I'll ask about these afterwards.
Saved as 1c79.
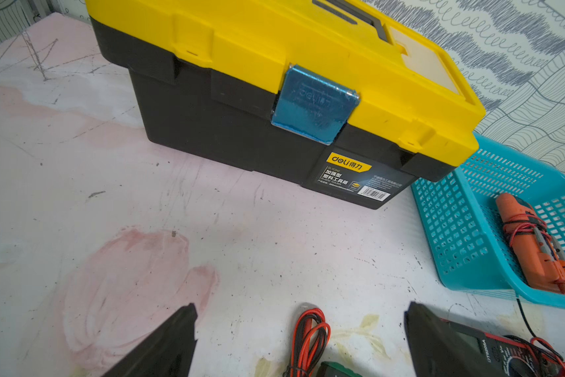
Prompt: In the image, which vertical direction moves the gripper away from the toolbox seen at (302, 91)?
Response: down

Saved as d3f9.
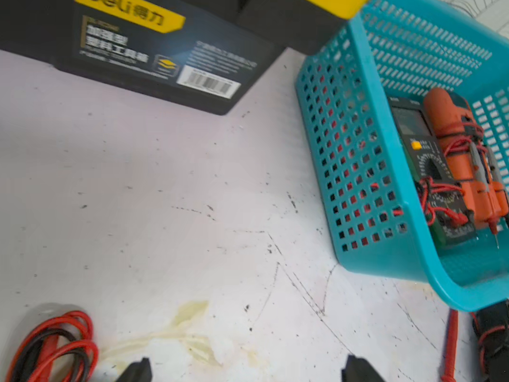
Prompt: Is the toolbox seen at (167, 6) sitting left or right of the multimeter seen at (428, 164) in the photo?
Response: left

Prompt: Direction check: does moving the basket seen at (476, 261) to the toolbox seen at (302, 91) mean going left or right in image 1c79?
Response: left

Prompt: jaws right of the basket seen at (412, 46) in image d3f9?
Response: Nope.

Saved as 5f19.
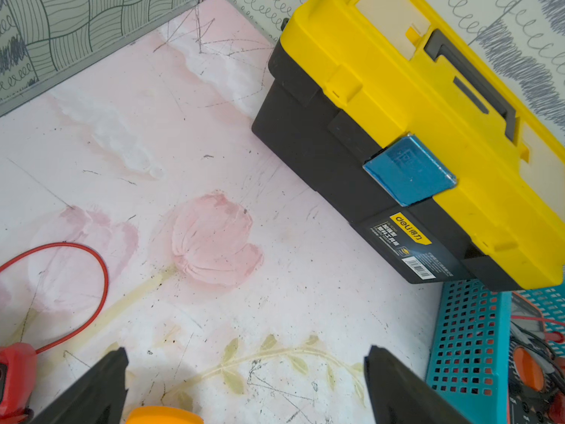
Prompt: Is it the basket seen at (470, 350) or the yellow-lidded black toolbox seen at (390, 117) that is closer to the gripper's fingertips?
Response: yellow-lidded black toolbox

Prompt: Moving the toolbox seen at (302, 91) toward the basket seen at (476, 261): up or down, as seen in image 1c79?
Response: down

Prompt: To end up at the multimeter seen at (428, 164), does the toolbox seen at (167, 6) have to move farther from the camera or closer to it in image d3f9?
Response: farther

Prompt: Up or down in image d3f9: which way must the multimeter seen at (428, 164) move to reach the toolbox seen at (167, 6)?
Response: up

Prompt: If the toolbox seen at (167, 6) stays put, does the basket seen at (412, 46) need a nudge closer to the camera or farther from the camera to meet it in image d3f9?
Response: closer

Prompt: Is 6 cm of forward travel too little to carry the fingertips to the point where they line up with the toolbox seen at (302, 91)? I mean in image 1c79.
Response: Yep.

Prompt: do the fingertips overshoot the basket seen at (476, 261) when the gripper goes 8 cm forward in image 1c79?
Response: Nope.

